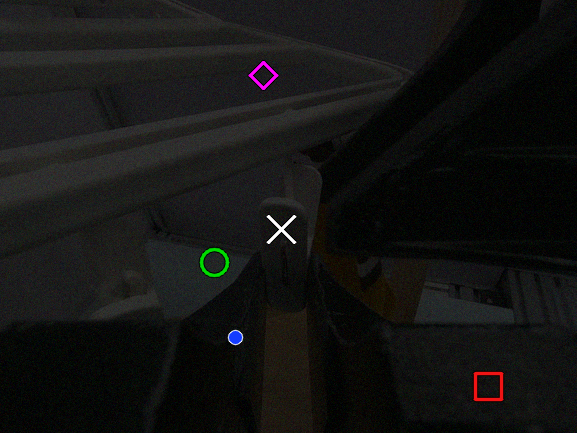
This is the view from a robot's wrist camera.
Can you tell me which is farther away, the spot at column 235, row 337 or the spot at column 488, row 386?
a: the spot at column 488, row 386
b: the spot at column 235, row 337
b
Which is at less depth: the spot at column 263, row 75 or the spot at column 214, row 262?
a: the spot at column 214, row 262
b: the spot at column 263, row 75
b
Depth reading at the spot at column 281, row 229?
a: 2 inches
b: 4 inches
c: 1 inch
b
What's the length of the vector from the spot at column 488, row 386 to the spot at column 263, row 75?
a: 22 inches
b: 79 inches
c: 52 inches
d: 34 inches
a
